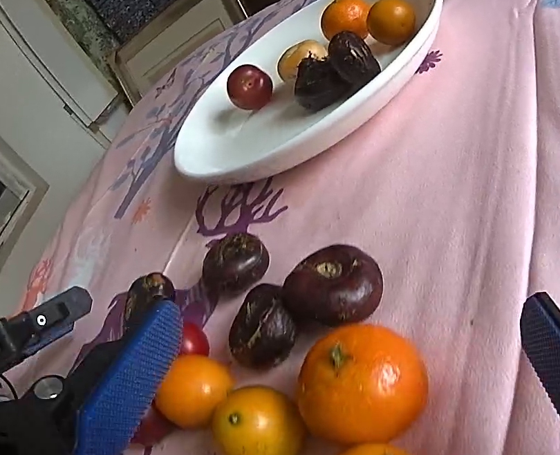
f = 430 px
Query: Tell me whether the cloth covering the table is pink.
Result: Yes, it's pink.
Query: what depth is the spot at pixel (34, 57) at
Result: about 130.9 cm
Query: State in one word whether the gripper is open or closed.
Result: Open
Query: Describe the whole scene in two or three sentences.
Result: A table is covered with a pink cloth printed with purple coral-like designs, and a white oval dish on it holds several small orange, red, yellowish and dark brown items. More orange and red fruits and glossy dark brown items lie on the cloth in front of the dish. Blue-padded gripper fingers show at the left and right edges, and pale cabinet-like panels are visible in the background.
